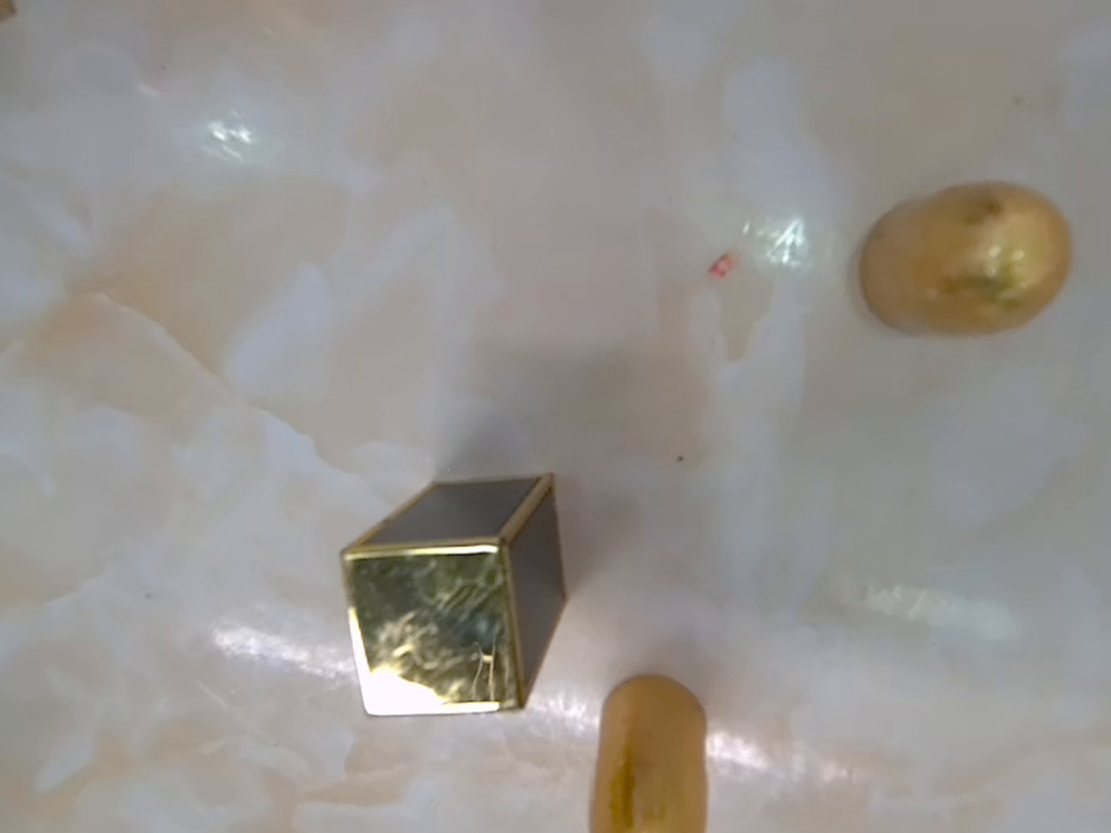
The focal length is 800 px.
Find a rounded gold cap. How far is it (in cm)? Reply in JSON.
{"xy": [649, 793], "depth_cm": 11.4}
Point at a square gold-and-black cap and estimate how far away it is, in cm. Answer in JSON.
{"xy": [453, 597], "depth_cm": 10.4}
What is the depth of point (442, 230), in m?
0.132
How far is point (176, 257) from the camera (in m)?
0.138
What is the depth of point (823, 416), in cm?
13.0
